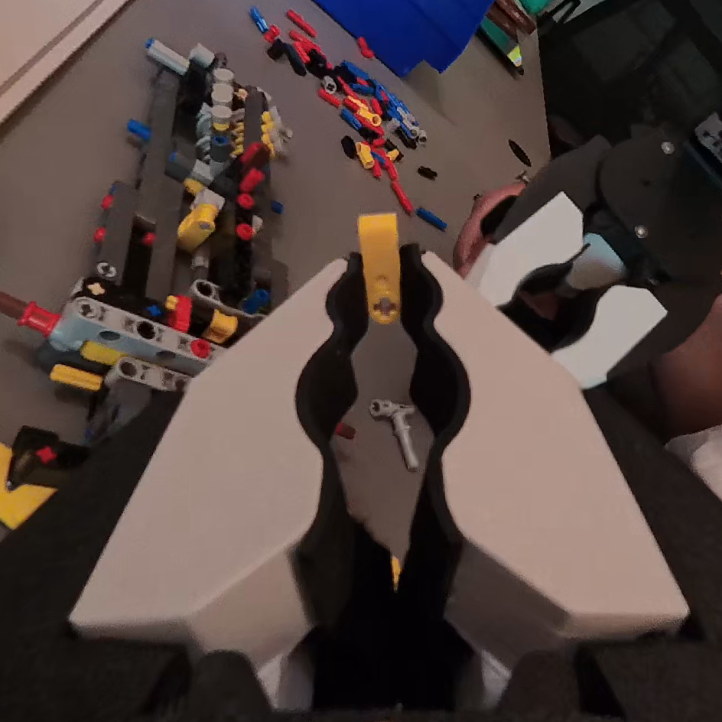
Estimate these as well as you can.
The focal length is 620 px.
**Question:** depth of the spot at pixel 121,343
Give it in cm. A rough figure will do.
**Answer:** 17 centimetres.

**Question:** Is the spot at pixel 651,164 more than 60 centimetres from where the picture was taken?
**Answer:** No.

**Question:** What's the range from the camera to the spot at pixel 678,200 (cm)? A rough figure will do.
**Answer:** 26 centimetres.

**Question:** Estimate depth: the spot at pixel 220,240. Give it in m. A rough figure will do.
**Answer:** 0.21 metres.

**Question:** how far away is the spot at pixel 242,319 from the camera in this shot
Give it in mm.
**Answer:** 202 millimetres.

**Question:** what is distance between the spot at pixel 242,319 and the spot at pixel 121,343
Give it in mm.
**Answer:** 42 millimetres.

